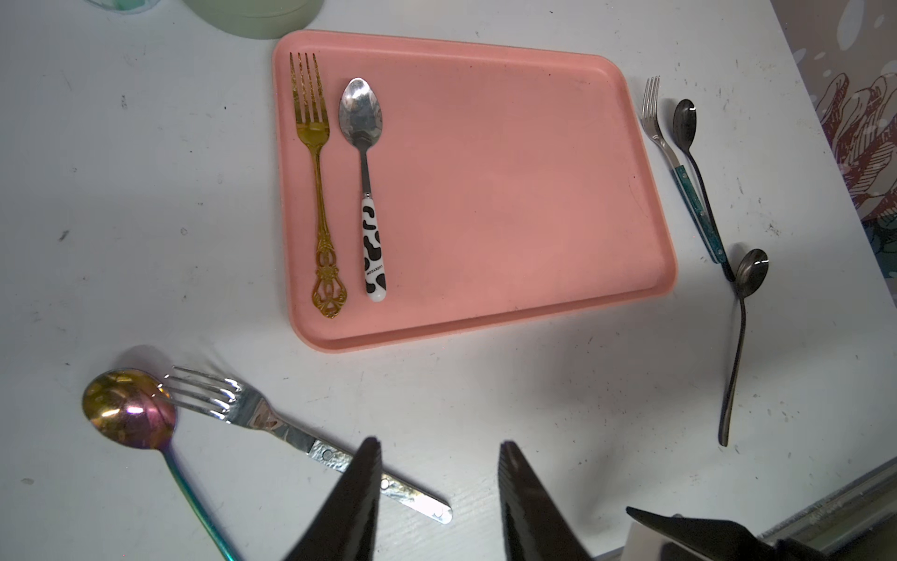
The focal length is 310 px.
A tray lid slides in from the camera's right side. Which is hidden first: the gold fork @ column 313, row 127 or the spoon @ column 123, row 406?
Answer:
the gold fork
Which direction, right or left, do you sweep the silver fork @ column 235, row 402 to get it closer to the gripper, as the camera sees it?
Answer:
right
